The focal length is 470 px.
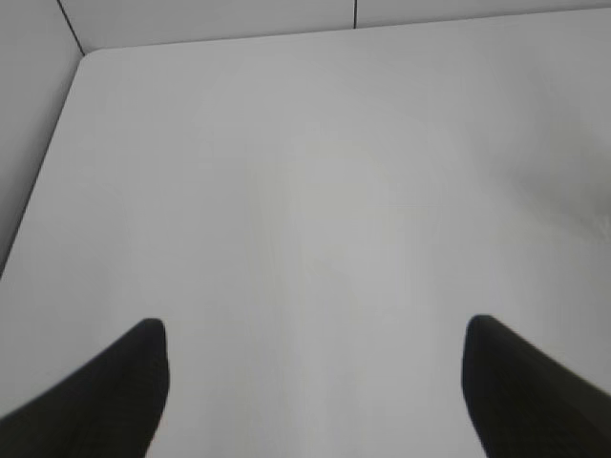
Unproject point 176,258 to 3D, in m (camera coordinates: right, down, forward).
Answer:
(-0.129, 0.045, 0.470)

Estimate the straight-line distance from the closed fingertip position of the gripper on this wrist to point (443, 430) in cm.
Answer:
28.7

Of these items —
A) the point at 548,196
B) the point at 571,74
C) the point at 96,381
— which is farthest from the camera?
the point at 571,74

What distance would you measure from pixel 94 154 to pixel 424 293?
417mm

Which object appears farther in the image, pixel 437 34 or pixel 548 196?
pixel 437 34

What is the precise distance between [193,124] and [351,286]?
11.92 inches

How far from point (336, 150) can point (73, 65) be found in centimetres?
42.1

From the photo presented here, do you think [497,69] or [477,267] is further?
[497,69]

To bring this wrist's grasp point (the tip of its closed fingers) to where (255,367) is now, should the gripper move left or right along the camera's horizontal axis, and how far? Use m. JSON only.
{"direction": "left", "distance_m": 0.045}

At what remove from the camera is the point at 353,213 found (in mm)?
488

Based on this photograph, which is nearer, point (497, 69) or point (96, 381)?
point (96, 381)

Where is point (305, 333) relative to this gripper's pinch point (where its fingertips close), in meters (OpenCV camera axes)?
(-0.003, 0.070, 0.291)

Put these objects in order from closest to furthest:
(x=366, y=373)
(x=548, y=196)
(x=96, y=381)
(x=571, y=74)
(x=96, y=381)
(x=366, y=373)
(x=548, y=196)
(x=571, y=74)

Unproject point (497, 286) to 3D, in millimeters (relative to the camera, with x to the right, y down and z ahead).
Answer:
(173, 66, 425)

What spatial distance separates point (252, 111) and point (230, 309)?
0.277m

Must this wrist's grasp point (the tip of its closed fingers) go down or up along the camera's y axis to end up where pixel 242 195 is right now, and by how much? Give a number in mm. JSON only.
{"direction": "up", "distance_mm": 55}

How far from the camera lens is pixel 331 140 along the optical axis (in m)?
0.557

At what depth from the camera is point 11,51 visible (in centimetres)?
54.3

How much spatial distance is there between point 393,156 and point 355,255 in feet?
0.458

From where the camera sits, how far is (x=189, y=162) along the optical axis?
1.810 feet

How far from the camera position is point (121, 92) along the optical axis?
64.5cm

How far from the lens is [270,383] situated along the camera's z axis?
1.270ft

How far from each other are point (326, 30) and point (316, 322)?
462mm

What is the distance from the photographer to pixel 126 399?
0.096 meters

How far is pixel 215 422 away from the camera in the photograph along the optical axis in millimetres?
372

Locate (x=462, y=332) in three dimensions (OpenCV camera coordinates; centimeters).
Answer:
(13.3, 10.1, 40.1)

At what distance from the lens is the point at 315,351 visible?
15.77 inches
